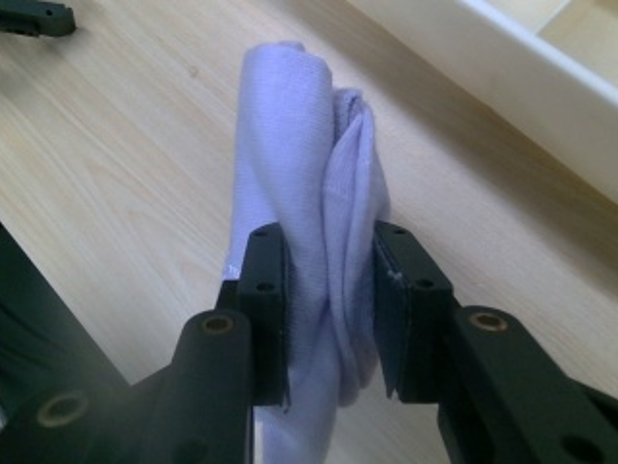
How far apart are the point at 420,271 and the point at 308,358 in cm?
3.2

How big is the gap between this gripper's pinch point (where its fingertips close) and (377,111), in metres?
0.10

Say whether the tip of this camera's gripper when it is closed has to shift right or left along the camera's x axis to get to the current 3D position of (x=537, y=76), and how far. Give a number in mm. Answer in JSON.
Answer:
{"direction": "right", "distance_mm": 53}

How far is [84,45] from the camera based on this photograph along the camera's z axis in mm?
239

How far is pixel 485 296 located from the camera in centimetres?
17.1

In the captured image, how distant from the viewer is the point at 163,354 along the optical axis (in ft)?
0.71

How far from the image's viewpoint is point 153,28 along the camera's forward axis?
0.22 metres

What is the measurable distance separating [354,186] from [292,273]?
2.4 centimetres

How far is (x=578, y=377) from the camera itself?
161 millimetres

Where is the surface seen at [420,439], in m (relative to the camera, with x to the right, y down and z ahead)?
(0.046, 0.087, 0.177)

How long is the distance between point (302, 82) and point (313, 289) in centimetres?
4.7

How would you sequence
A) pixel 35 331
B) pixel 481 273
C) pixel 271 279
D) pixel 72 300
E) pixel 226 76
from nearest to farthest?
pixel 271 279, pixel 481 273, pixel 226 76, pixel 72 300, pixel 35 331

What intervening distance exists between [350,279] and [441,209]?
0.316ft

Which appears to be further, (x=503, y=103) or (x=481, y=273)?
(x=481, y=273)

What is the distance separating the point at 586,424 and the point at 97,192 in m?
0.24

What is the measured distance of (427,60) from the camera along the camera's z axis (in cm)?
17.7

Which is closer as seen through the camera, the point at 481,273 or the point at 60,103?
the point at 481,273

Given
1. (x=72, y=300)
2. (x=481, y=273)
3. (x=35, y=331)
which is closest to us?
(x=481, y=273)

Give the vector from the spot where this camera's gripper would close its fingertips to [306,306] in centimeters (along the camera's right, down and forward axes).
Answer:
(-0.4, 1.0, -2.0)

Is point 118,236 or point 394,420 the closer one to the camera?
point 394,420

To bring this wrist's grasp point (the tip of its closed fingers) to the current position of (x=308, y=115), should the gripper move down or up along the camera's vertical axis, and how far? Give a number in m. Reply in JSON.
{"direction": "up", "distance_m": 0.033}

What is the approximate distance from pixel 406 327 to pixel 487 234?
0.11 metres

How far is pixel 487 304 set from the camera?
0.17 metres

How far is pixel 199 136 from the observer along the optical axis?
21.3cm

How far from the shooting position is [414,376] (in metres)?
0.08

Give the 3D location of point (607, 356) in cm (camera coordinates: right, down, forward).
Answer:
(10.9, 4.6, 15.8)

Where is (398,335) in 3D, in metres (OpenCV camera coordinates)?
(0.017, 0.019, 0.079)
